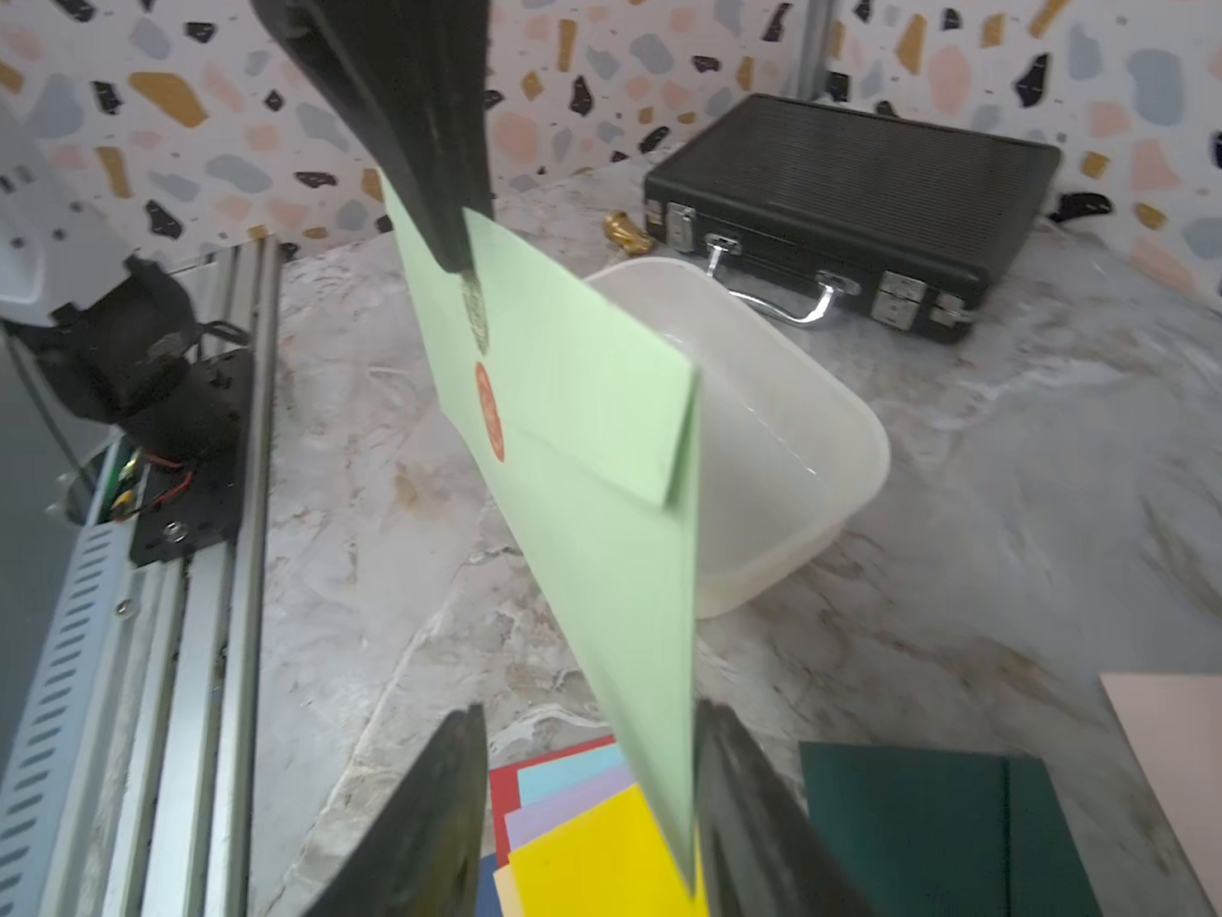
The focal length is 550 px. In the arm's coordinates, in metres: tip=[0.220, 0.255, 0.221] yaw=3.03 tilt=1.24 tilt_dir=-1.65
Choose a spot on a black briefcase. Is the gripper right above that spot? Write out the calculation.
Black briefcase: pixel (879, 213)
Going straight down, the gripper lands at: (641, 893)
Gap right in the image ≈ 0.207 m
Gap up in the image ≈ 0.375 m
Image right, in the arm's axes = (cos(yaw), sin(yaw)) = (cos(3.03), sin(3.03)) = (-0.994, 0.111)
Image up, in the arm's axes = (-sin(yaw), cos(yaw)) = (-0.111, -0.994)
Move = gap right × image right + gap up × image up = 0.207 × (-0.994, 0.111) + 0.375 × (-0.111, -0.994) = (-0.247, -0.350) m
Target = tip + move = (0.220, 0.255) + (-0.247, -0.350) = (-0.027, -0.095) m
Length of the move = √((-0.247)² + (-0.350)²) = 0.428 m
Lined up (within 0.02 m)? 0.428 ≥ 0.02, so no
